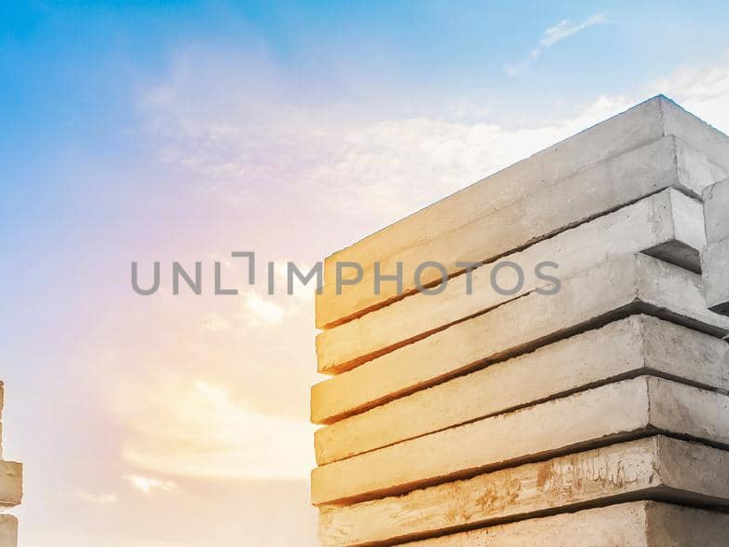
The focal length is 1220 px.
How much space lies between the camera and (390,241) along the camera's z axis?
5.40 metres

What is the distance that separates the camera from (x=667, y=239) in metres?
4.14

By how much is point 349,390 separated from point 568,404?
1.31 meters

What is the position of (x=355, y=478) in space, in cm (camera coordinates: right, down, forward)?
(-4, 86, 515)

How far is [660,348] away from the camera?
4.14m

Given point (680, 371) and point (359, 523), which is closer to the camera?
point (680, 371)

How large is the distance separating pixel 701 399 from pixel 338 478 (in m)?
1.69

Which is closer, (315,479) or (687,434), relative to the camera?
(687,434)

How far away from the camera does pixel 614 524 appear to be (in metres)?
4.02

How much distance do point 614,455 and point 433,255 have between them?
4.37 feet

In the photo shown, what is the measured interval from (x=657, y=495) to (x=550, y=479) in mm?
416

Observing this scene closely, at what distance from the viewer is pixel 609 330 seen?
4.21 m

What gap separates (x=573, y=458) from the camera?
425cm

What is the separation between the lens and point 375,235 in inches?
217

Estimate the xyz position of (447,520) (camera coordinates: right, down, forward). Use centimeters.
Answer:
(32, 94, 469)

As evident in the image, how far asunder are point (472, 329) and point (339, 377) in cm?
87

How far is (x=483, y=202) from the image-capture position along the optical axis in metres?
4.99

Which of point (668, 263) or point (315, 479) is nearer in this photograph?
point (668, 263)

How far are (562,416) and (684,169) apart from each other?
954 millimetres

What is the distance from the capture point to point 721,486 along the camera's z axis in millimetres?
4163

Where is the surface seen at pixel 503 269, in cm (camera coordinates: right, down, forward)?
(54, -2, 474)
